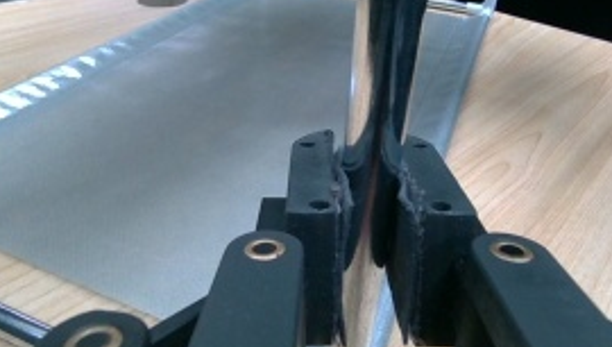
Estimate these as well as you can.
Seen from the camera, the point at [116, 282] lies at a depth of 201 mm.
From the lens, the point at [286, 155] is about 280 mm away.
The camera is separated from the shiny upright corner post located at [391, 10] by 73 mm.
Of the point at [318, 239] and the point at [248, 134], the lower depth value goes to the point at [318, 239].
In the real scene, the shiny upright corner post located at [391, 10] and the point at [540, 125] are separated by 287 mm, point to point.
